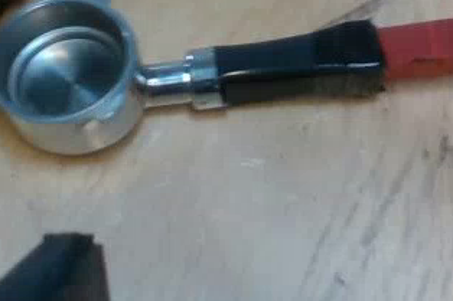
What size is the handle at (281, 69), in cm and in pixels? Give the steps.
True span ≈ 7.0 cm
Endpoints: (218, 79), (382, 55)
Span in pixels = sqrt((382 - 218)^2 + (79 - 55)^2) = 166 px
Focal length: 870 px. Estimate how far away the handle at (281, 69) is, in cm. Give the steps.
Distance from the camera = focal length * true span / span in pixels = 870 * 7.0 / 166 = 36.7 cm
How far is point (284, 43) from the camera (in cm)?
37.5
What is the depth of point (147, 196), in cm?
35.7
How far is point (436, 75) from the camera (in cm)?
38.3
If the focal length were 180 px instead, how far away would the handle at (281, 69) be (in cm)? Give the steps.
Distance from the camera = focal length * true span / span in pixels = 180 * 7.0 / 166 = 7.6 cm
